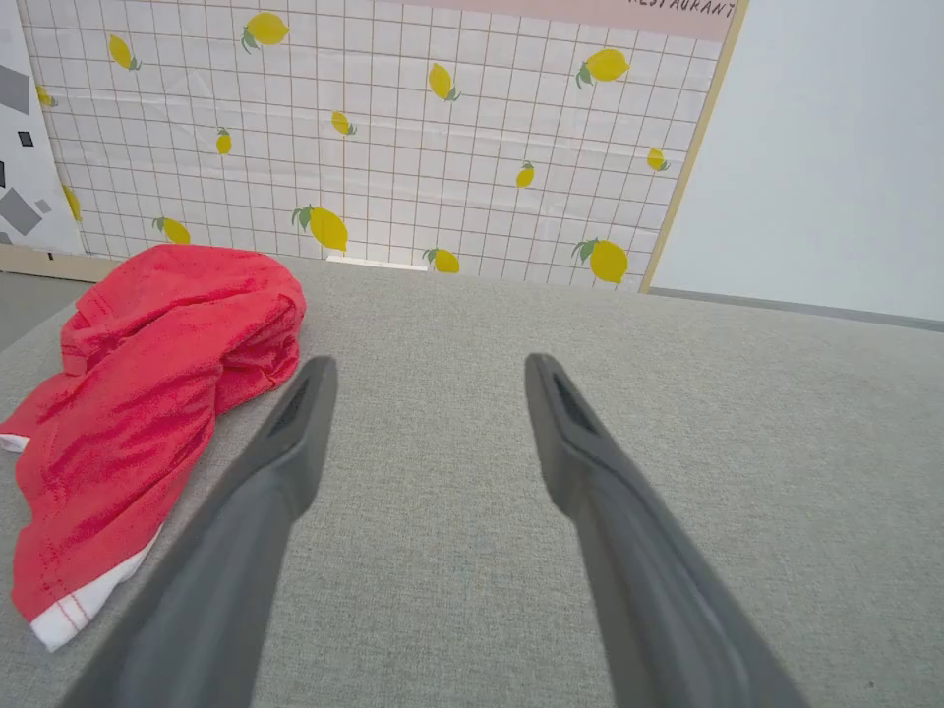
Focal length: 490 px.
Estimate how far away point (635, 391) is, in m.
0.354
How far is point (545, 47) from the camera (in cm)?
83.0
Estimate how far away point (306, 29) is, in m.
0.849
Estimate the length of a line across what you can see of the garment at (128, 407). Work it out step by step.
Actual size ~ 24.1 cm
Opposite edges: (16, 547), (253, 253)
Size in pixels = sqrt((253 - 16)**2 + (547 - 253)**2) = 378 px
